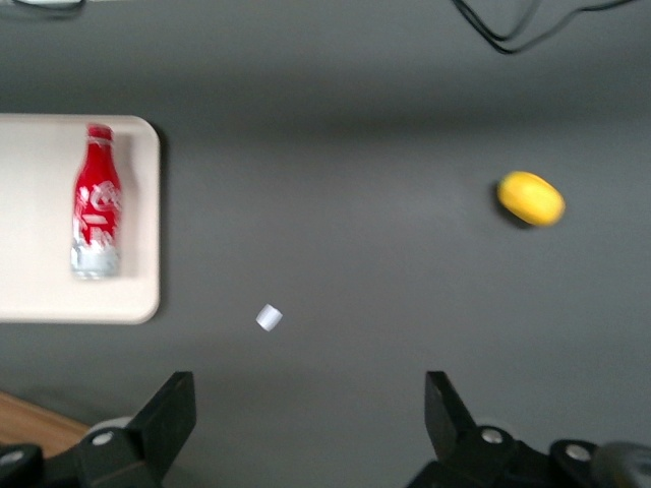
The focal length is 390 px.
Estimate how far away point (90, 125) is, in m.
0.482
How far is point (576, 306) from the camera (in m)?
0.528
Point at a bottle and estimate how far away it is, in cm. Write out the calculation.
Pixel: (98, 192)
Edges: (94, 278), (99, 125)
Size in pixels = √((99 - 94)² + (278 - 125)²) = 153 px
Physical size ≈ 19.5 cm
Distance = focal length · physical size / size in pixels = 390 · 19.5 / 153 = 49.7 cm
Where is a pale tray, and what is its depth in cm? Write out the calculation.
Pixel: (42, 146)
Edges: (79, 116), (79, 321)
Size in pixels = 321 - 116 = 205 px
Physical size ≈ 27.3 cm
Distance = focal length · physical size / size in pixels = 390 · 27.3 / 205 = 51.9 cm
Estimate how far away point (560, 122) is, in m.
0.527
